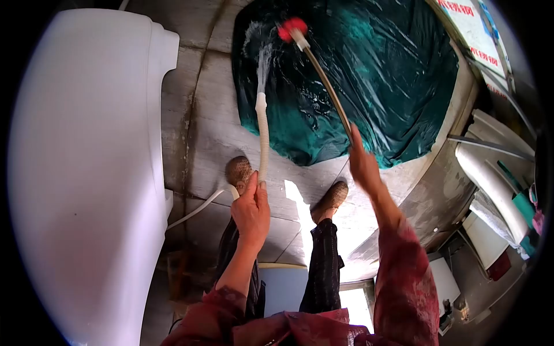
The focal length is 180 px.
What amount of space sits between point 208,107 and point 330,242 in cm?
63.7

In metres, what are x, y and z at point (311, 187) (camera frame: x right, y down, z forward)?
(0.136, 0.072, 0.707)

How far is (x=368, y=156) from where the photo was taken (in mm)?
367

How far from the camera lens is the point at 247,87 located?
46.7 centimetres

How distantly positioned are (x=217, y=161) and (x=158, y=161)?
0.734ft

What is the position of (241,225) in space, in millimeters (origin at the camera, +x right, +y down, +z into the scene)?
(-65, 100, 298)

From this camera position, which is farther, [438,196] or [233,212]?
[438,196]

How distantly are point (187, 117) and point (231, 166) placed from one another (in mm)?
235

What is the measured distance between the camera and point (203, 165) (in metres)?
0.629

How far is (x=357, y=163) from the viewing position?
0.370 metres

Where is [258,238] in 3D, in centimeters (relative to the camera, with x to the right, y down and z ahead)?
(-3.3, 11.7, 28.5)

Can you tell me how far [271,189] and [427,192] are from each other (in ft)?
3.094

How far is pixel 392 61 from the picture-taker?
1.387ft

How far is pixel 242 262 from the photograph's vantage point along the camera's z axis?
274 millimetres

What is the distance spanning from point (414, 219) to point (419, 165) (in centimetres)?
53.4

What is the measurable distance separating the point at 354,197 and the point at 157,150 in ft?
2.589

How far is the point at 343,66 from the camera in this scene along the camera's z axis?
442 mm

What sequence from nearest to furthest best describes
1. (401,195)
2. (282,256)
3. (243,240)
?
(243,240), (401,195), (282,256)

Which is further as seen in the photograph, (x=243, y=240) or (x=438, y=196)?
(x=438, y=196)

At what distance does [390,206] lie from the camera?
0.282m

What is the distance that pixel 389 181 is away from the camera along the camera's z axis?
0.713 metres

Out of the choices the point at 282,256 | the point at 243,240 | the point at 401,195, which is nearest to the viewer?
the point at 243,240

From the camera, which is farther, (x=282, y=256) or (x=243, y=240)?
(x=282, y=256)
